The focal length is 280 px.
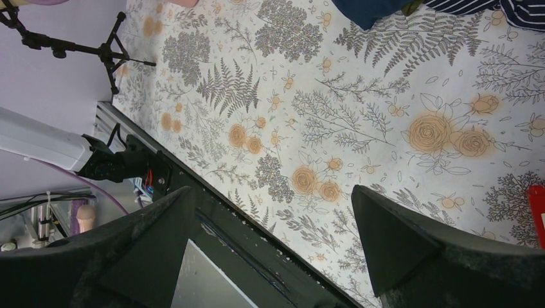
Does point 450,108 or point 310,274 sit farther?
point 310,274

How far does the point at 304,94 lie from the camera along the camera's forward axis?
392mm

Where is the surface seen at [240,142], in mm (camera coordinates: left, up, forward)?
(60, 26, 473)

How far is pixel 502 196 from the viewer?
0.880 feet

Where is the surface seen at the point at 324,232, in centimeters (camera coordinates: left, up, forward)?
(-6.9, -10.6, 38.9)

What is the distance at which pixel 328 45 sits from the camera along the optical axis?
14.36 inches

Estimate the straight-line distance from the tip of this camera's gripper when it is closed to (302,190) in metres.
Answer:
0.26

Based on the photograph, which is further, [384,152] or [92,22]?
[92,22]

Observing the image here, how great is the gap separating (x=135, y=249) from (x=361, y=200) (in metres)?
0.10

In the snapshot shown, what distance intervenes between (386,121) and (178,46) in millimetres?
438

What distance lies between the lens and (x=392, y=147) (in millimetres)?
326

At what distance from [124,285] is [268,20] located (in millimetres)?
419

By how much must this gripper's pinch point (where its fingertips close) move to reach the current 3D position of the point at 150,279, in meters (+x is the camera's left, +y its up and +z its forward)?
(0.043, -0.024, -0.054)

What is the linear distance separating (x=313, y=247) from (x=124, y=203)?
0.58m

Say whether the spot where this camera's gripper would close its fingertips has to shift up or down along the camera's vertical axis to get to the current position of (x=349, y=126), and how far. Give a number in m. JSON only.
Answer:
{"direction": "up", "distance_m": 0.057}

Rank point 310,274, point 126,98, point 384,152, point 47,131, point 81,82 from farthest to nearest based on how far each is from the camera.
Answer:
1. point 81,82
2. point 126,98
3. point 47,131
4. point 310,274
5. point 384,152

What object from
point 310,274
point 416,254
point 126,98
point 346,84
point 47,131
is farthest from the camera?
point 126,98

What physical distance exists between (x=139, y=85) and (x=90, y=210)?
0.47 metres

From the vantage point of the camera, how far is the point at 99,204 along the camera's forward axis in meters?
0.85

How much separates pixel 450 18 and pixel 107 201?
0.91 meters

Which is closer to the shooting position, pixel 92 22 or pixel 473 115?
pixel 473 115

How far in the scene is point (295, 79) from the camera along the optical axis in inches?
15.69

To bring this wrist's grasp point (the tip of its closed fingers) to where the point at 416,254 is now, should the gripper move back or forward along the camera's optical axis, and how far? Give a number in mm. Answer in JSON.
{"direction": "back", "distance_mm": 67}

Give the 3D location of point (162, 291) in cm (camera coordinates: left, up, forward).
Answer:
(4.4, -5.2, 10.6)

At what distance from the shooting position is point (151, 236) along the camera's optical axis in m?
0.10

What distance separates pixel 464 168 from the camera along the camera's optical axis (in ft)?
0.94

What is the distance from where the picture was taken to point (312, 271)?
16.12 inches
